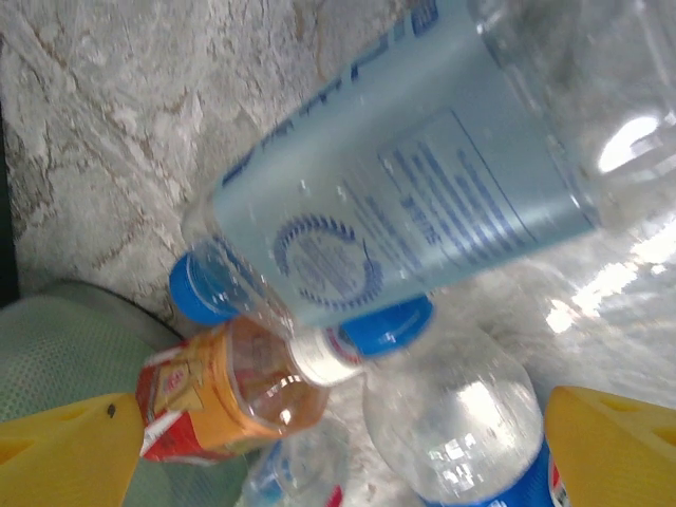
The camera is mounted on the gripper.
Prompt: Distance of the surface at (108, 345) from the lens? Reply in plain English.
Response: The depth at the surface at (108, 345) is 23.1 cm.

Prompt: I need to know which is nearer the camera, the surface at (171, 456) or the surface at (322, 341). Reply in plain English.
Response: Out of the surface at (171, 456) and the surface at (322, 341), closest to the camera is the surface at (322, 341).

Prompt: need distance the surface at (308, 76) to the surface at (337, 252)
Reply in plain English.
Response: The surface at (337, 252) lies at a distance from the surface at (308, 76) of about 7.2 cm.

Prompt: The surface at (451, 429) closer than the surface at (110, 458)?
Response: nope

